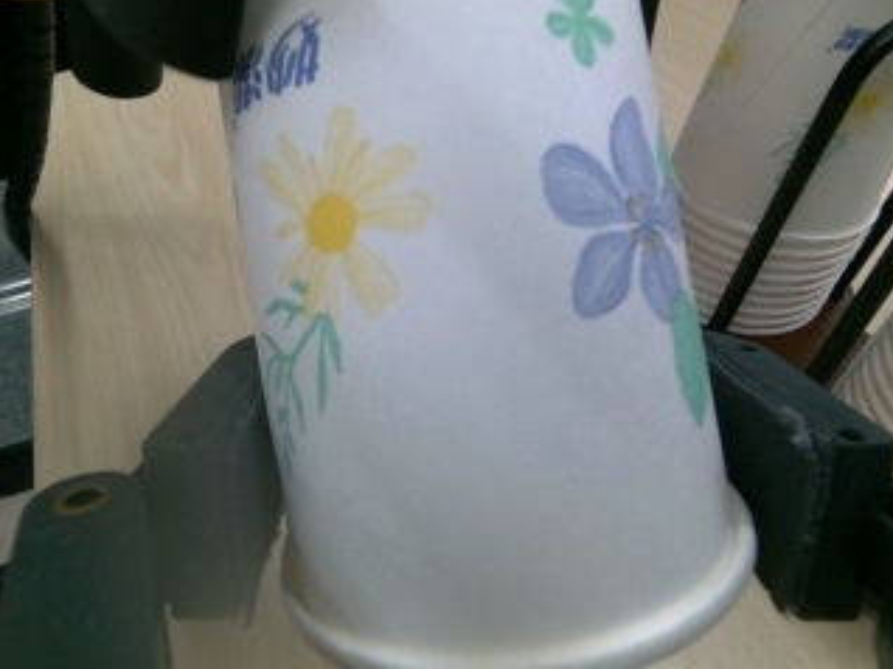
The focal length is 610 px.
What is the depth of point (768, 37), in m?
0.169
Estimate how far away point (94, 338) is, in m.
0.244
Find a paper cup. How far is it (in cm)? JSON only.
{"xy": [523, 529], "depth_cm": 6.2}
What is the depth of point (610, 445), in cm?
6.3
